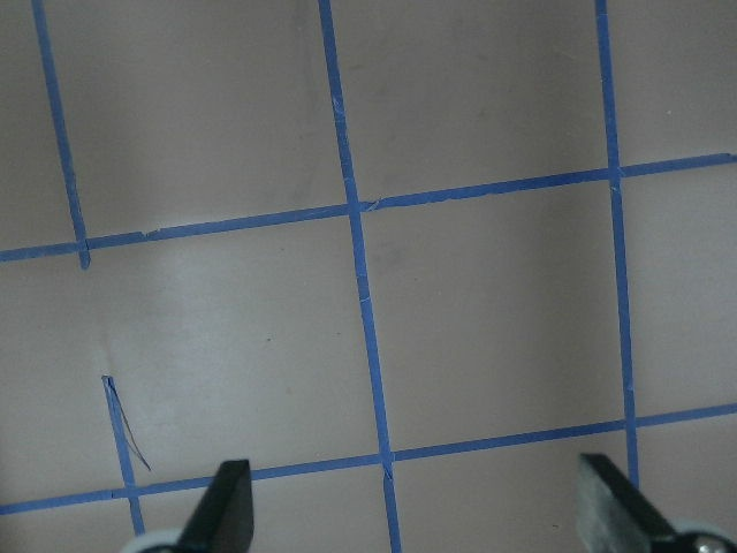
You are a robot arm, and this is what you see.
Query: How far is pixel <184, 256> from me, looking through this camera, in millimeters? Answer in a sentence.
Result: In this image, the depth of pixel <184, 256> is roughly 486 mm.
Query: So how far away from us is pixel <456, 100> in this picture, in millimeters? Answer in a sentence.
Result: In camera coordinates, pixel <456, 100> has a depth of 474 mm.
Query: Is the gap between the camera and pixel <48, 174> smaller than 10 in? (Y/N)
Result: N.
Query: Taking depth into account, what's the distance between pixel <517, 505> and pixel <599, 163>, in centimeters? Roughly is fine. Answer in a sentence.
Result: The distance from pixel <517, 505> to pixel <599, 163> is 34 cm.
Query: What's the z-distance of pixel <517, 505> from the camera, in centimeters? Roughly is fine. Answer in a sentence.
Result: Along the camera's viewing axis, pixel <517, 505> is 53 cm out.
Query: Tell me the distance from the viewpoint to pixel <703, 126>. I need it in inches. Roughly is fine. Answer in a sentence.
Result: From the lens, pixel <703, 126> is about 19 in away.
